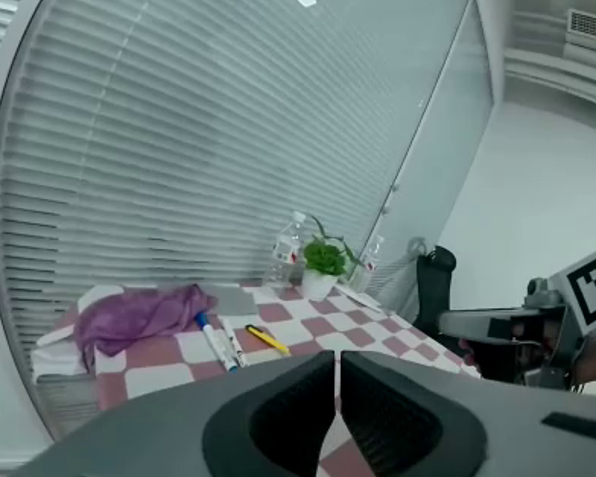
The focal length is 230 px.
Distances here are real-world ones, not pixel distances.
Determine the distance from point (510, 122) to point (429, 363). 216.3 centimeters
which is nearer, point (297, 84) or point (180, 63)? point (180, 63)
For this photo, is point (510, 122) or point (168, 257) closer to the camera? point (168, 257)
